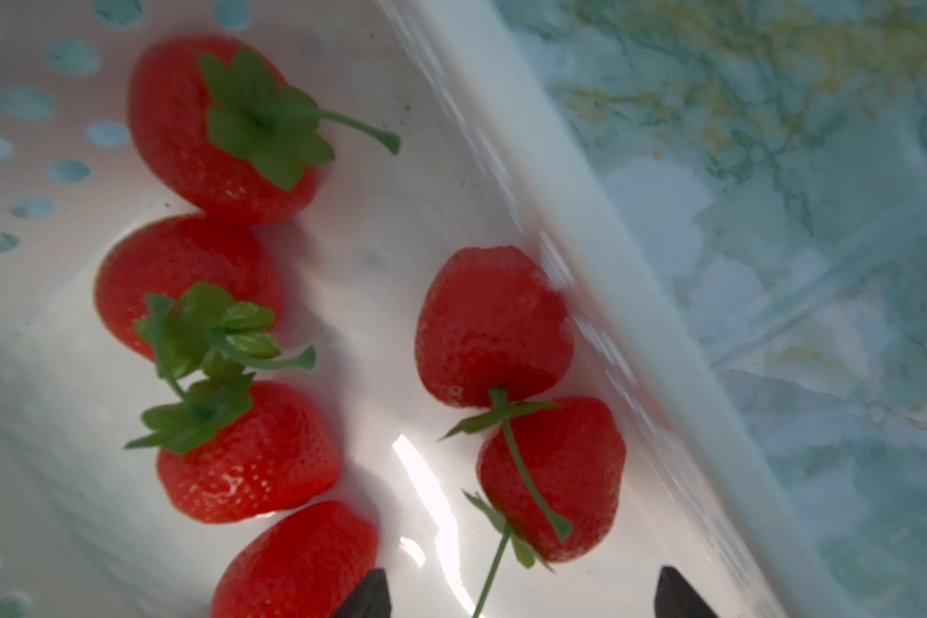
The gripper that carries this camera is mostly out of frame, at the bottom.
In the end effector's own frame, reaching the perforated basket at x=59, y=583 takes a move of 16.1 cm left, 4.4 cm down and 3.3 cm forward.
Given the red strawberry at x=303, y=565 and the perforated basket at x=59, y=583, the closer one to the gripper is the red strawberry.
